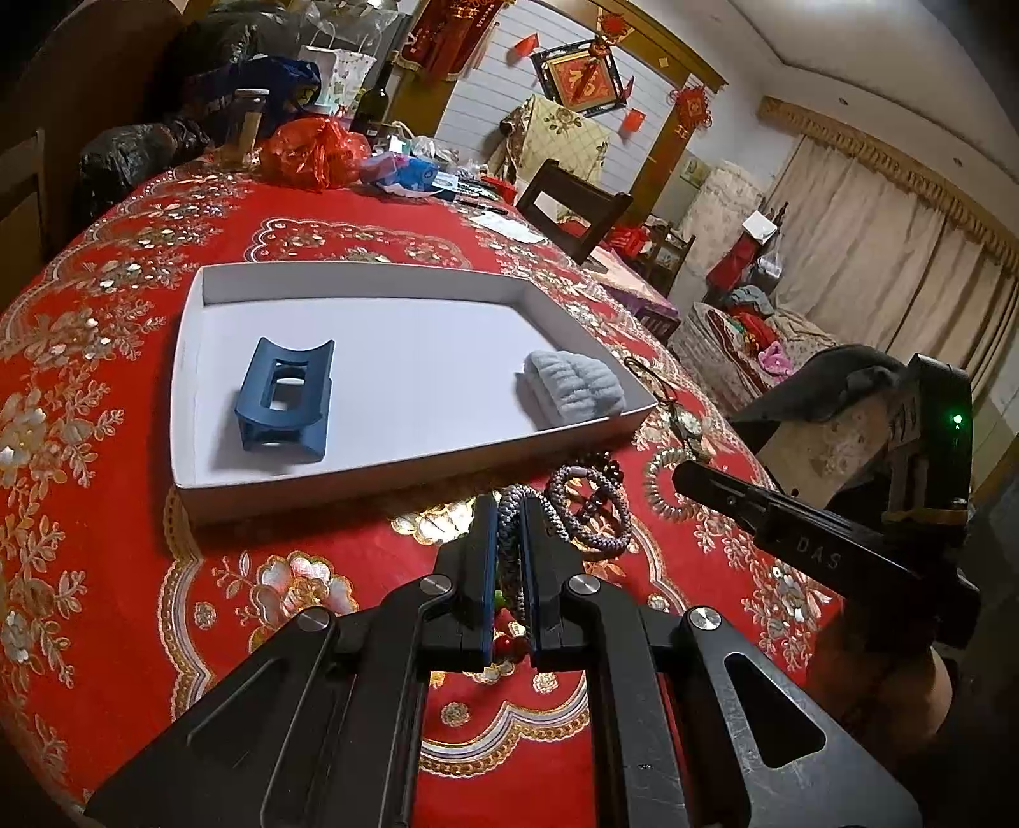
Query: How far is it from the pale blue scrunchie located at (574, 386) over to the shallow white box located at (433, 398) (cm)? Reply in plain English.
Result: I'd say 10 cm.
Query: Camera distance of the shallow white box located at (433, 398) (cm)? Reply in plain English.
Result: 26 cm from the camera.
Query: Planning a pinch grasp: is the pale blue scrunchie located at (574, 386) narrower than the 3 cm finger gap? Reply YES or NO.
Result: NO
